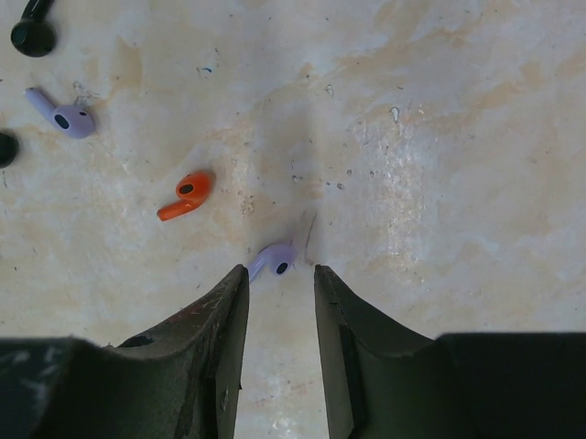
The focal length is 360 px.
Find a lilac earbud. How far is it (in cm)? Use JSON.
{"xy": [70, 119], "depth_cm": 14.9}
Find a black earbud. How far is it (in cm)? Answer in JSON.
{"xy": [9, 145], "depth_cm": 16.2}
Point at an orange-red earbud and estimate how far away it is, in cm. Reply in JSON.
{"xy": [194, 189], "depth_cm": 15.6}
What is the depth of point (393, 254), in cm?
17.5
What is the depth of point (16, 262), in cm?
18.6
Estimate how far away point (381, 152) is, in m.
0.16
